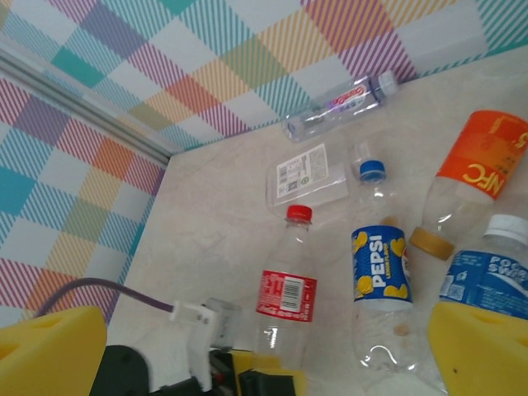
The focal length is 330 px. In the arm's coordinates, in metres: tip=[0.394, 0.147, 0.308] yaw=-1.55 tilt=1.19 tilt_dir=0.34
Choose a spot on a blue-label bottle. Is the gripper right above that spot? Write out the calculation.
Blue-label bottle: at (379, 276)
Where the gripper would land: (475, 390)
Error right in the image ≈ -0.040 m
Error up in the image ≈ 0.096 m
Image right, in the arm's axes = (cos(yaw), sin(yaw)) = (cos(-1.55), sin(-1.55)) = (0.021, -1.000)
Image up, in the arm's axes = (-sin(yaw), cos(yaw)) = (1.000, 0.021)
Move = error right × image right + error up × image up = -0.040 × (0.021, -1.000) + 0.096 × (1.000, 0.021) = (0.095, 0.042) m
Target = tip + move = (0.394, 0.147) + (0.095, 0.042) = (0.489, 0.189) m
Length of the move = √(0.095² + 0.042²) = 0.104 m
Lined up (within 0.02 m)? 0.104 ≥ 0.02, so no
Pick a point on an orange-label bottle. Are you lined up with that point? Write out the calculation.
Orange-label bottle: at (480, 161)
Where the gripper would land: (475, 390)
Error right in the image ≈ 0.079 m
Error up in the image ≈ 0.176 m
Image right, in the arm's axes = (cos(yaw), sin(yaw)) = (cos(-1.55), sin(-1.55)) = (0.021, -1.000)
Image up, in the arm's axes = (-sin(yaw), cos(yaw)) = (1.000, 0.021)
Move = error right × image right + error up × image up = 0.079 × (0.021, -1.000) + 0.176 × (1.000, 0.021) = (0.178, -0.075) m
Target = tip + move = (0.394, 0.147) + (0.178, -0.075) = (0.572, 0.072) m
Length of the move = √(0.178² + (-0.075)²) = 0.193 m
Lined up (within 0.02 m)? 0.193 ≥ 0.02, so no
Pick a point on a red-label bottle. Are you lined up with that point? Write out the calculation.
Red-label bottle: at (282, 298)
Where the gripper would land: (475, 390)
Error right in the image ≈ -0.129 m
Error up in the image ≈ 0.084 m
Image right, in the arm's axes = (cos(yaw), sin(yaw)) = (cos(-1.55), sin(-1.55)) = (0.021, -1.000)
Image up, in the arm's axes = (-sin(yaw), cos(yaw)) = (1.000, 0.021)
Move = error right × image right + error up × image up = -0.129 × (0.021, -1.000) + 0.084 × (1.000, 0.021) = (0.081, 0.131) m
Target = tip + move = (0.394, 0.147) + (0.081, 0.131) = (0.475, 0.278) m
Length of the move = √(0.081² + 0.131²) = 0.154 m
Lined up (within 0.02 m)? 0.154 ≥ 0.02, so no
